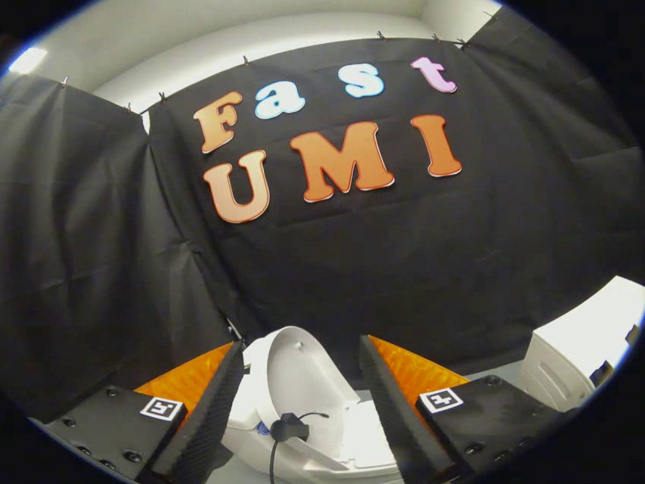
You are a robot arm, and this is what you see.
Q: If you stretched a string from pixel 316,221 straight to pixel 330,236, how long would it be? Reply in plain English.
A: They're about 0.091 m apart.
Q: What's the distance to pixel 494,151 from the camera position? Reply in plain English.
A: Around 0.941 m.
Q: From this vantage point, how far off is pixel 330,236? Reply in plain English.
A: It's 1.051 m away.
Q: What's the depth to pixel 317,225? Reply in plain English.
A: The depth is 1.054 m.
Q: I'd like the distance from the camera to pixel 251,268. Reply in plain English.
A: It's roughly 1.156 m from the lens.
